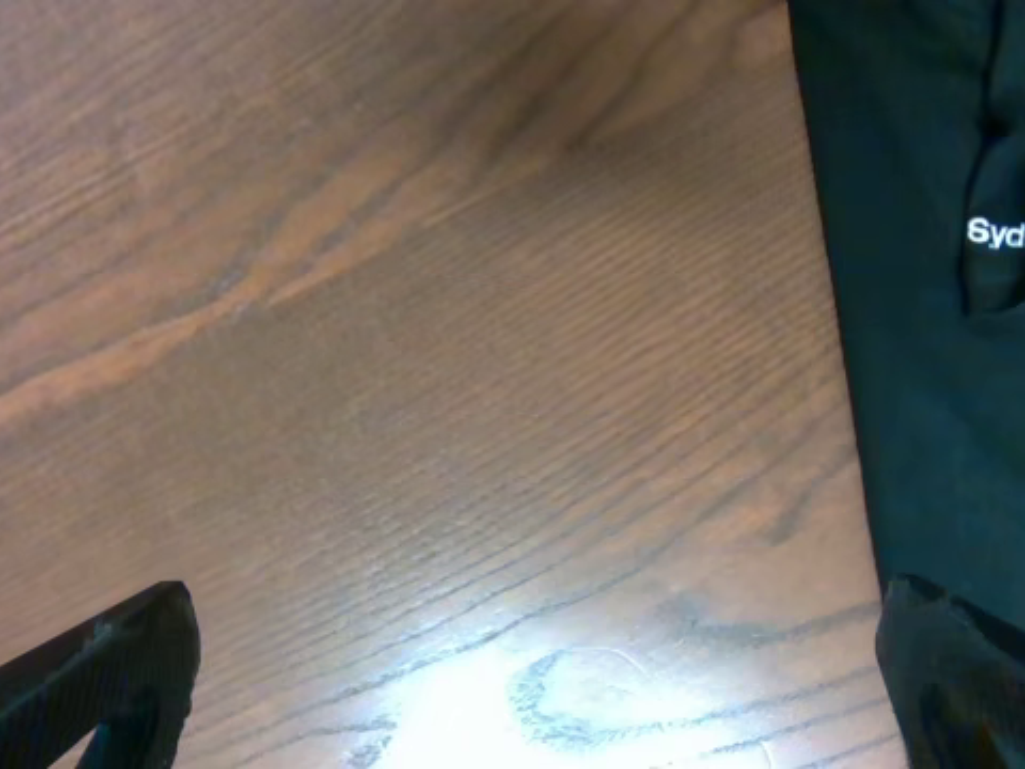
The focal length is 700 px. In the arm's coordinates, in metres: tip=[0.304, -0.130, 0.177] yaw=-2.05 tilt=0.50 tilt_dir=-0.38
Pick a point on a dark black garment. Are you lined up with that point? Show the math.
Dark black garment: pixel (1015, 118)
Where the gripper would land: (558, 501)
Error right in the picture ≈ 0.173 m
Error up in the picture ≈ 0.146 m
Picture right, in the arm's axes = (cos(yaw), sin(yaw)) = (cos(-2.05), sin(-2.05)) = (-0.461, -0.887)
Picture up, in the arm's axes = (-sin(yaw), cos(yaw)) = (0.887, -0.461)
Move = error right · picture right + error up · picture up = 0.173 · (-0.461, -0.887) + 0.146 · (0.887, -0.461) = (0.050, -0.221) m
New position = tip + move = (0.304, -0.130) + (0.050, -0.221) = (0.354, -0.351) m
Distance to move = √(0.050² + (-0.221)²) = 0.227 m
Lined up (within 0.02 m)? 0.227 ≥ 0.02, so no
